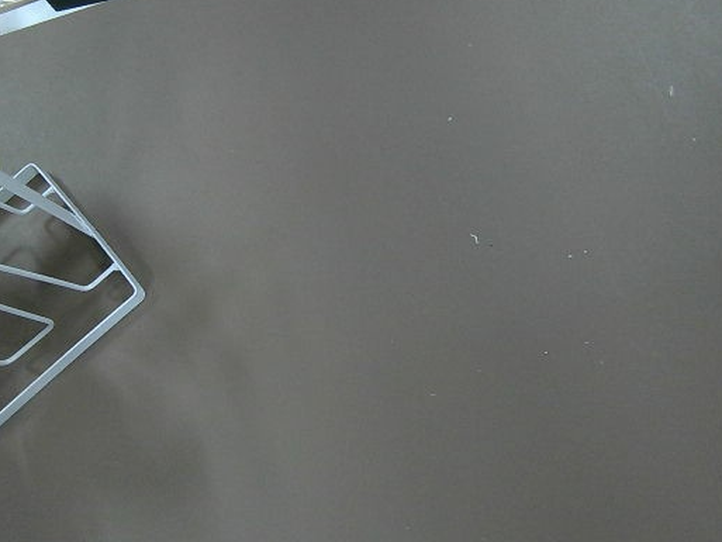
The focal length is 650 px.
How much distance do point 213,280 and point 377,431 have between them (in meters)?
0.149

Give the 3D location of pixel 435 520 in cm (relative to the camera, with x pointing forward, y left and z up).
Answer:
(39.7, -4.5, -15.0)

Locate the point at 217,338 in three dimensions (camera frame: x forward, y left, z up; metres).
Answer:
(0.435, 0.096, -0.045)

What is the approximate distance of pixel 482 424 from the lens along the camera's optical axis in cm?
40.7

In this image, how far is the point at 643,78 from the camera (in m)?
0.449

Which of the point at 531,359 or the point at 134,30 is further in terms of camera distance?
the point at 134,30

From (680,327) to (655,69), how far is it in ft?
0.576

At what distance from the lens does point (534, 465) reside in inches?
15.72

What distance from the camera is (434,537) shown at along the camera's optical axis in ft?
1.297

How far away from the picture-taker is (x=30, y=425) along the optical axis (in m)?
0.433

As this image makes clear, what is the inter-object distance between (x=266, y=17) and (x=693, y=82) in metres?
0.303

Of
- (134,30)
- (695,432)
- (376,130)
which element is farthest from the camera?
(134,30)

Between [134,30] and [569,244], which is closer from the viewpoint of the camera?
[569,244]

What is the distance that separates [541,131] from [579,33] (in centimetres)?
7.9

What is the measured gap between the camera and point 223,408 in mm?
424

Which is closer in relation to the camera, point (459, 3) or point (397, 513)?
point (397, 513)

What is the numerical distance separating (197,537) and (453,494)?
161 millimetres

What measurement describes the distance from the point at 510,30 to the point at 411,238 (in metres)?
0.168

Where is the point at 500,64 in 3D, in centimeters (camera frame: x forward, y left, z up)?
(46.1, -9.7, 14.5)

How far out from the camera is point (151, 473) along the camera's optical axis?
0.418 metres

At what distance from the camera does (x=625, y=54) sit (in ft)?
1.490

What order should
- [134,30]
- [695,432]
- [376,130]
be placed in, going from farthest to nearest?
[134,30]
[376,130]
[695,432]

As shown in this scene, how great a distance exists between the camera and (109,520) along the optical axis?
0.414 metres
